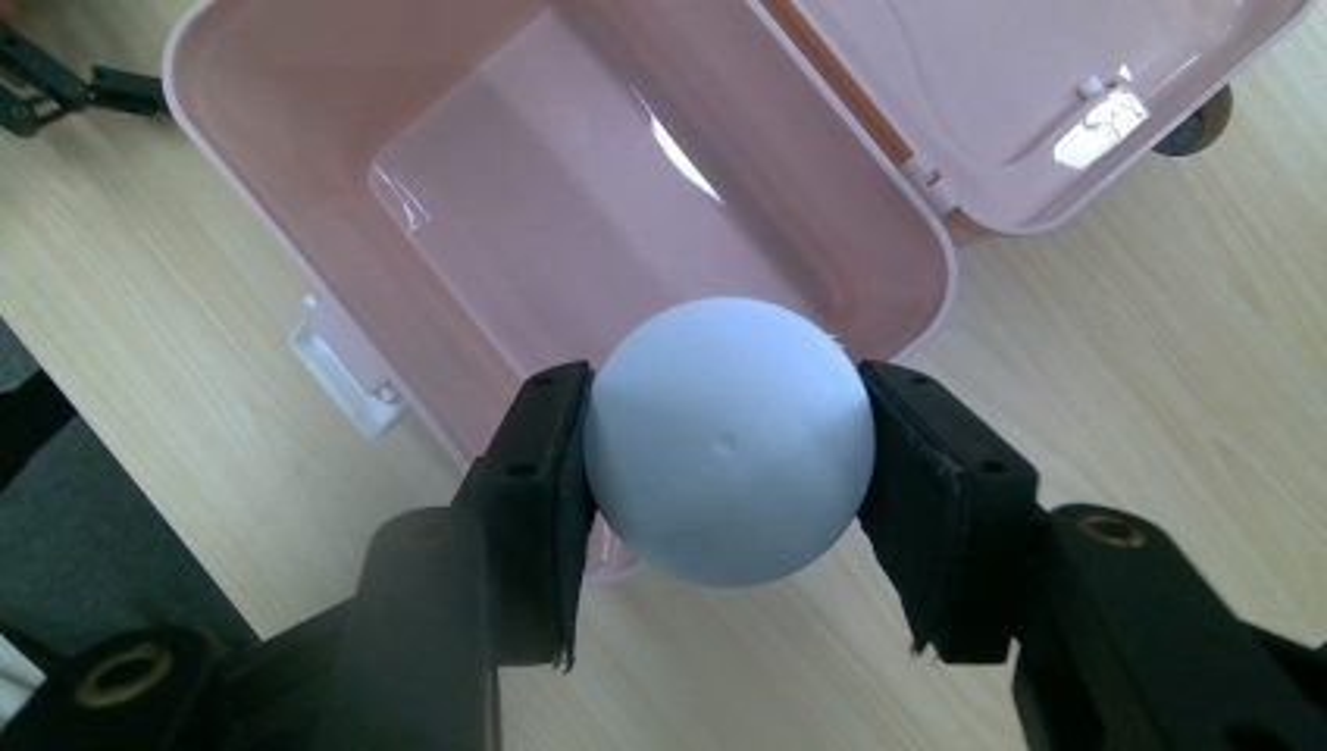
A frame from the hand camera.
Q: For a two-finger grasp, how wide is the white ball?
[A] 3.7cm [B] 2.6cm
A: [A] 3.7cm
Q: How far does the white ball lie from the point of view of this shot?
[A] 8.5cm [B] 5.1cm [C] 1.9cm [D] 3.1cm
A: [A] 8.5cm
